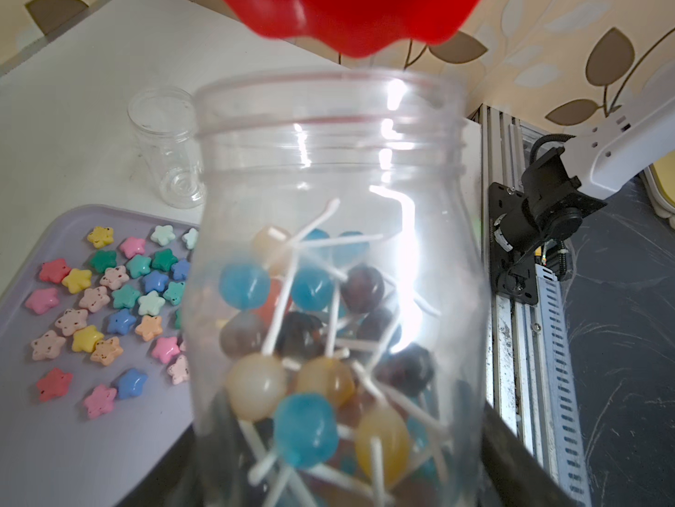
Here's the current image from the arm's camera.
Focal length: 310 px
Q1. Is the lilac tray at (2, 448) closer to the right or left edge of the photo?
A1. Left.

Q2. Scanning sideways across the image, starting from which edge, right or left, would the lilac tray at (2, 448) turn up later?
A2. Right.

